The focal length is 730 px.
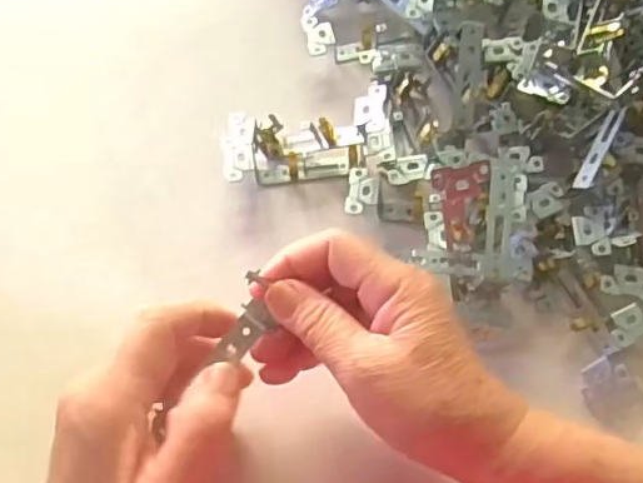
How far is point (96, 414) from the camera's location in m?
0.309

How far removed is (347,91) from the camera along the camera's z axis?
50.2 centimetres

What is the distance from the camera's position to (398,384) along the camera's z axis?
308mm

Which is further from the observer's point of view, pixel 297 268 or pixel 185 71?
pixel 185 71

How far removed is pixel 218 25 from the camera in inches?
21.38

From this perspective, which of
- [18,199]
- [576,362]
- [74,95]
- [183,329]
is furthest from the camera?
[74,95]

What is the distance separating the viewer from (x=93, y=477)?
30.3 cm

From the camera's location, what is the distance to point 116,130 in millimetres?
498

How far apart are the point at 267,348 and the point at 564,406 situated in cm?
17.3

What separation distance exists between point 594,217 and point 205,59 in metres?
0.286

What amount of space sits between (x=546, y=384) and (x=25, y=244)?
0.318 m

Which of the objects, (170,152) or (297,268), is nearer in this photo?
(297,268)

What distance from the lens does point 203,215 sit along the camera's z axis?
0.468 metres

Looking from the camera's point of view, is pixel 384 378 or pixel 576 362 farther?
pixel 576 362

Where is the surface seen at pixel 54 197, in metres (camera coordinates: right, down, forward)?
(-0.167, -0.027, 0.465)

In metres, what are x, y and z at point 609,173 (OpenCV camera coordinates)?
(0.177, -0.042, 0.446)

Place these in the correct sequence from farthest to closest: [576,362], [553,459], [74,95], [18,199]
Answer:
[74,95] → [18,199] → [576,362] → [553,459]

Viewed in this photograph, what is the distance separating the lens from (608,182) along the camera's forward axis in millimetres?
447

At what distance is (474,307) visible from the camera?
1.340 feet

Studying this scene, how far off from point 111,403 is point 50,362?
0.426ft

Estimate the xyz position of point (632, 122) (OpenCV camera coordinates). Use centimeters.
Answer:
(20.4, -7.8, 47.9)

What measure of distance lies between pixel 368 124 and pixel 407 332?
0.158 meters

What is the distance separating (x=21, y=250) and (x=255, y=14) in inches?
9.35
